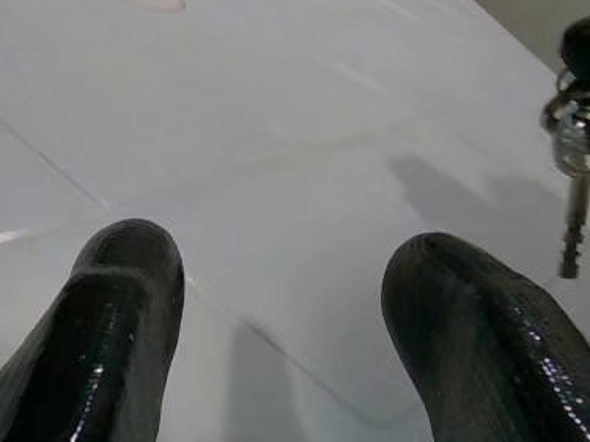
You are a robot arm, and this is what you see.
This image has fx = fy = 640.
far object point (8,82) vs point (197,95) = Point (197,95)
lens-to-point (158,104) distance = 28.6 centimetres
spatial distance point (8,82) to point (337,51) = 24.8 centimetres
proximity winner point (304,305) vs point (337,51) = Point (304,305)
